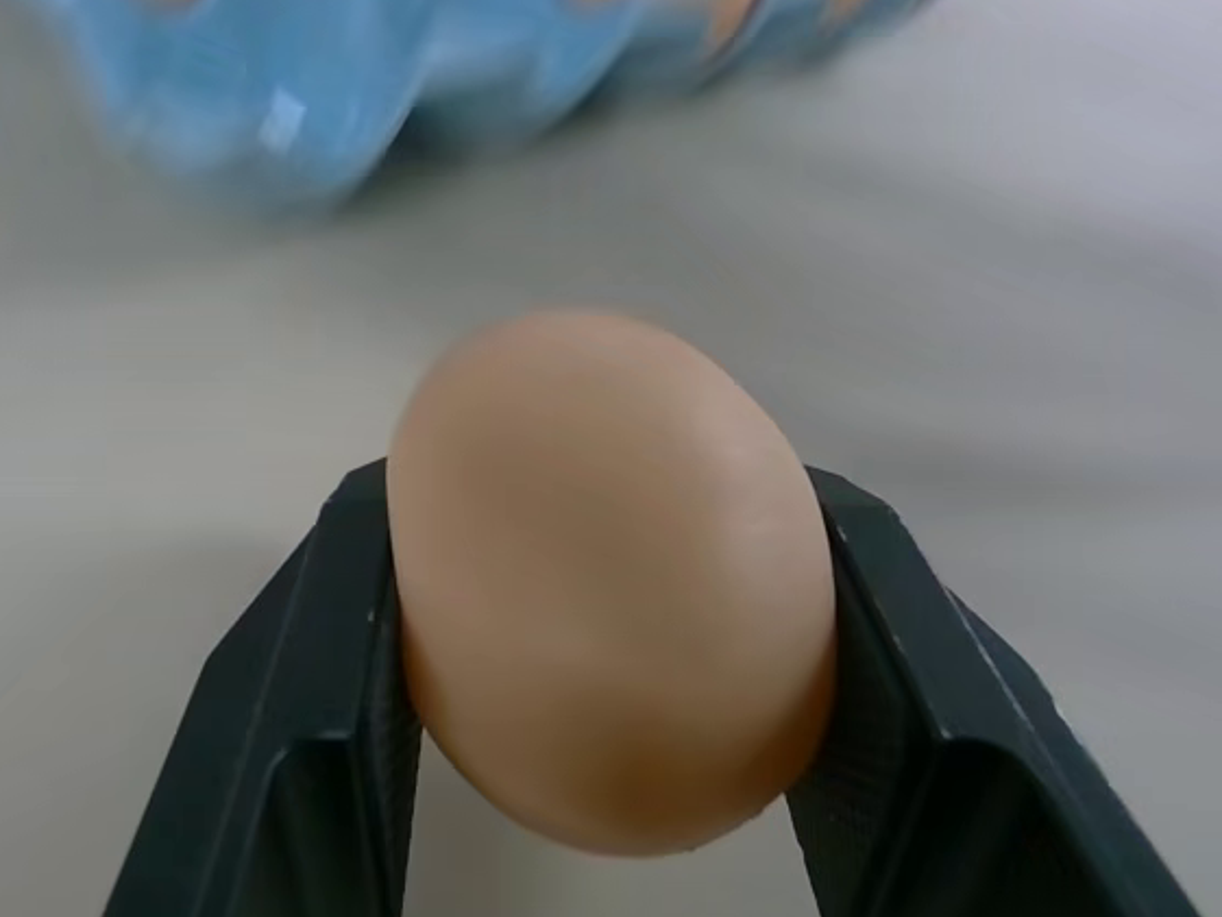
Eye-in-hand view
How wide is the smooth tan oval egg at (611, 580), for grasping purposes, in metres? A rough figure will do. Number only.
0.03

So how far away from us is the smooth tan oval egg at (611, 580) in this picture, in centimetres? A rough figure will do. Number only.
6

